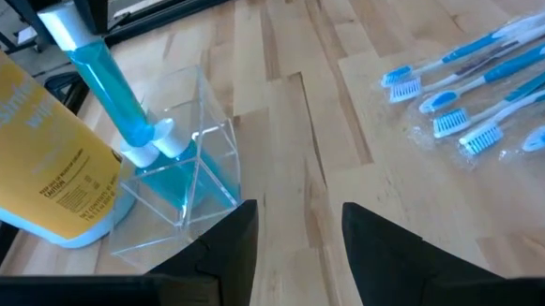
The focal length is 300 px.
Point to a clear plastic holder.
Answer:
(216,139)

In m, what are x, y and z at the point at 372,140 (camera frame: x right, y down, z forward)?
(0.090, -0.011, 0.273)

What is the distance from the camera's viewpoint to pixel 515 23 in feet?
0.97

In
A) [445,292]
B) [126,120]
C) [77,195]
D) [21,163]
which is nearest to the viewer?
[445,292]

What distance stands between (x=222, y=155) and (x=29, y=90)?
6.19 inches

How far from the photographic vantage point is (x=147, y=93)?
1.482 ft

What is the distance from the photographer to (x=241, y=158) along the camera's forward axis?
0.31 meters

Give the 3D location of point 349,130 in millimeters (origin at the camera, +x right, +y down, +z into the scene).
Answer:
(73, -21, 288)

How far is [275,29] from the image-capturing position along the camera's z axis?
17.67 inches

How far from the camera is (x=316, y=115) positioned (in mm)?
314

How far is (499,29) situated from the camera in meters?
0.30

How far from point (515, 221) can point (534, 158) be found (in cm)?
5.5

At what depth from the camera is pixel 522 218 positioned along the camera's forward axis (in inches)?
7.74

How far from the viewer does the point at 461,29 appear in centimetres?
32.6

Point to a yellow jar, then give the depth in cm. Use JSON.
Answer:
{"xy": [36, 149], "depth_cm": 23.1}

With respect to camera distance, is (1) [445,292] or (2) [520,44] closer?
(1) [445,292]

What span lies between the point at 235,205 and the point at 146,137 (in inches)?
3.96

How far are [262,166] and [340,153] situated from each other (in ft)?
0.25

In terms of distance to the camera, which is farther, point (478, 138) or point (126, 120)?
point (478, 138)
